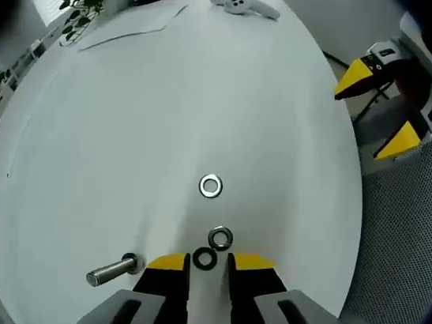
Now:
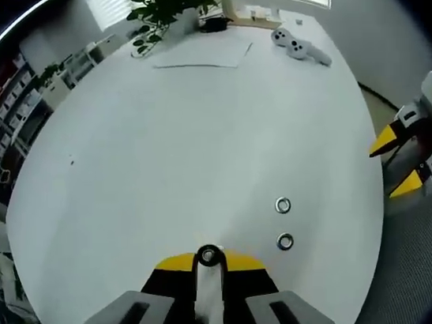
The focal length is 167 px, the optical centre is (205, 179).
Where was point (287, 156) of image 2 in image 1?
[216, 114]
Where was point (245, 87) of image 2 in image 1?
[168, 46]
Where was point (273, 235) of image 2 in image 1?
[205, 227]
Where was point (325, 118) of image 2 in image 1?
[272, 67]
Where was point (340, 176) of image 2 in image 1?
[299, 134]
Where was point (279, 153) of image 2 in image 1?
[206, 113]
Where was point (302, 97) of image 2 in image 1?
[241, 47]
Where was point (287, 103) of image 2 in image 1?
[220, 54]
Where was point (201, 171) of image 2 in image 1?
[107, 153]
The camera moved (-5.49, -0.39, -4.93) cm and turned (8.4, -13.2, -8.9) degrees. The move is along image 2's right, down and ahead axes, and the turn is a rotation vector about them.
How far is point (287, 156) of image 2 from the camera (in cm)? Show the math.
In image 1: (216, 114)
Lens distortion: too large to triangulate
Estimated depth ≈ 20.5 cm
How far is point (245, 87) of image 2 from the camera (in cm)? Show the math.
In image 1: (168, 46)
Lens distortion: too large to triangulate
Estimated depth ≈ 27.7 cm
